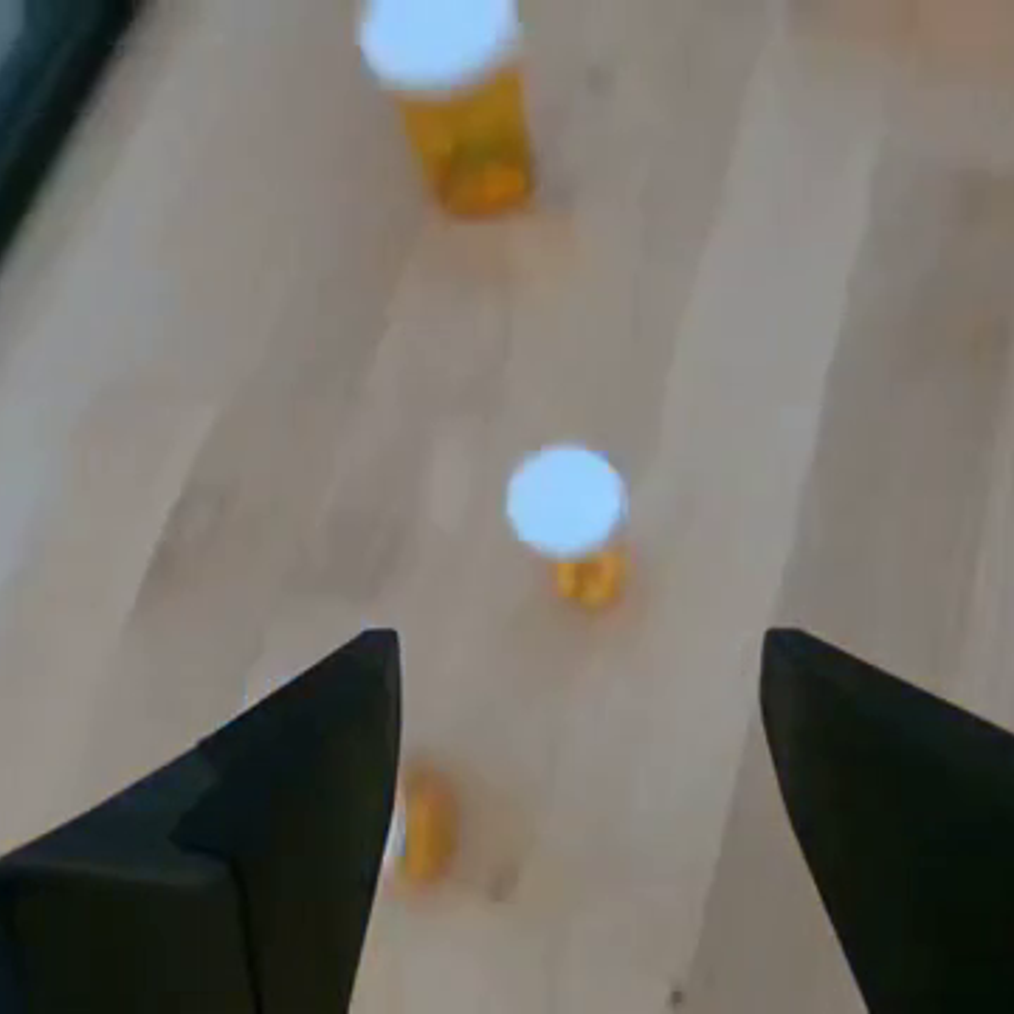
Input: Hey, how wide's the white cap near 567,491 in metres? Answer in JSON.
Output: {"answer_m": 0.026}
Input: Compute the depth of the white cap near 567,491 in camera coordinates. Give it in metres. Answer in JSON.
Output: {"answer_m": 0.203}
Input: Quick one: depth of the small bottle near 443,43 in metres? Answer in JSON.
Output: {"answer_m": 0.249}
